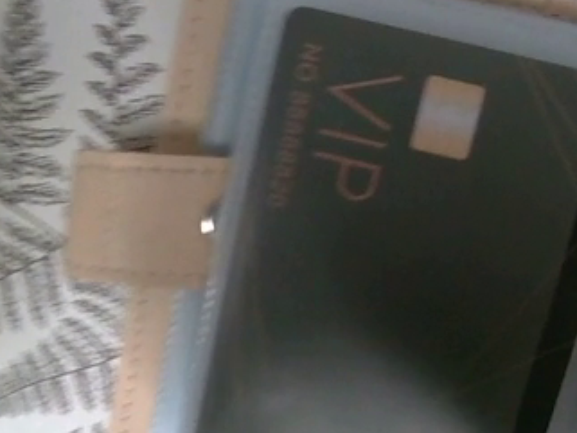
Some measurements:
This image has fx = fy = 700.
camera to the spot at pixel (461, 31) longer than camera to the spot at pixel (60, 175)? no
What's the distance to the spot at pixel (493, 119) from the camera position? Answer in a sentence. Its depth is about 10.1 centimeters.
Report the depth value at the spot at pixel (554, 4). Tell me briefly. Looks like 10.8 centimeters.
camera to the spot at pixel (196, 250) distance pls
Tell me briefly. Looks like 12.5 centimeters.
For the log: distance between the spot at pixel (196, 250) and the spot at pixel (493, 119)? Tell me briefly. About 5.5 centimeters apart.
